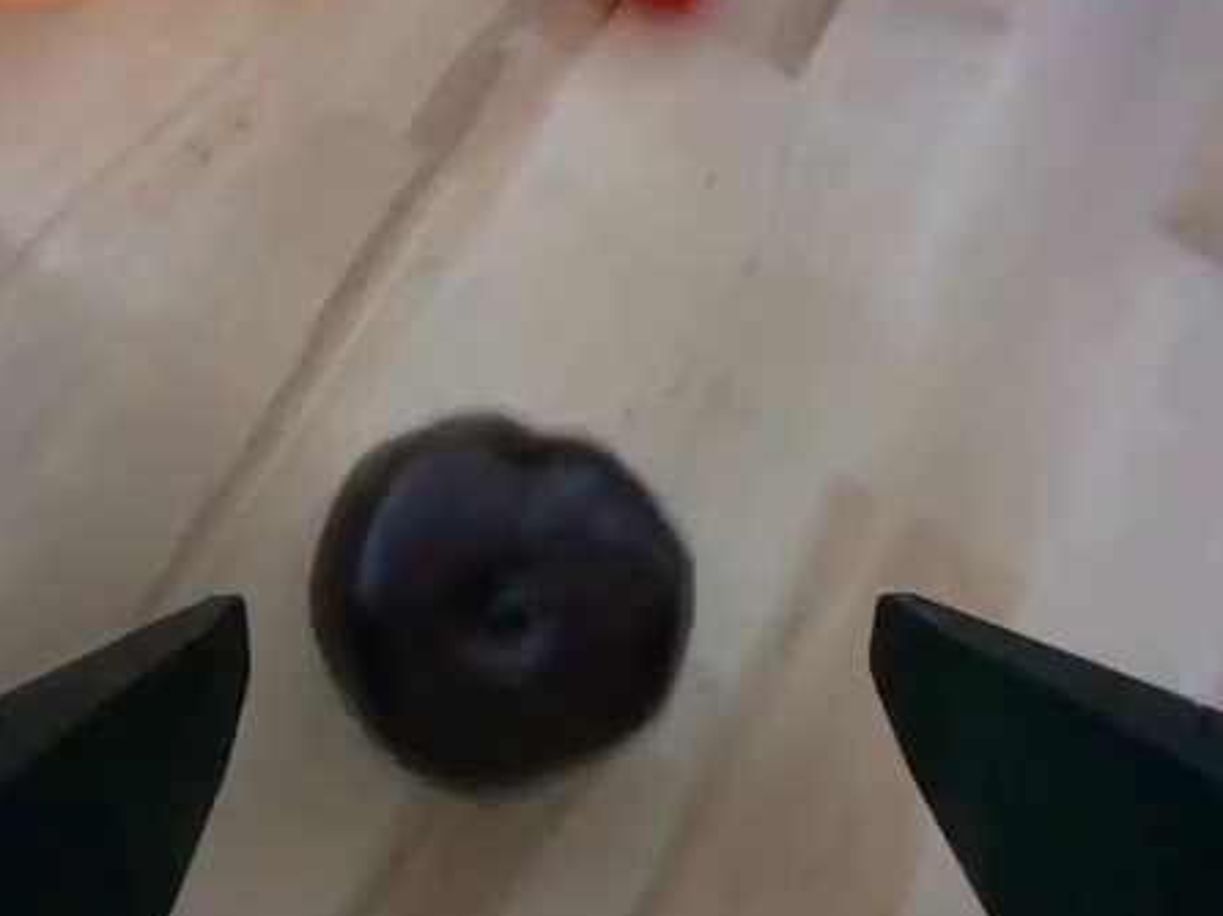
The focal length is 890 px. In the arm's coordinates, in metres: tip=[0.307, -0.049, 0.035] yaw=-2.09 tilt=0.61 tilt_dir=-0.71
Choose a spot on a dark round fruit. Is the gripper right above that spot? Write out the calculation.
Dark round fruit: pixel (505, 560)
Going straight down, the gripper lands at: (559, 628)
Error right in the image ≈ -0.007 m
Error up in the image ≈ 0.008 m
Image right, in the arm's axes = (cos(yaw), sin(yaw)) = (cos(-2.09), sin(-2.09)) = (-0.496, -0.868)
Image up, in the arm's axes = (-sin(yaw), cos(yaw)) = (0.868, -0.496)
Move = error right · image right + error up · image up = -0.007 · (-0.496, -0.868) + 0.008 · (0.868, -0.496) = (0.010, 0.002) m
Target = tip + move = (0.307, -0.049) + (0.010, 0.002) = (0.317, -0.047) m
Length of the move = √(0.010² + 0.002²) = 0.010 m
Lined up (within 0.02 m)? 0.010 < 0.02, so yes
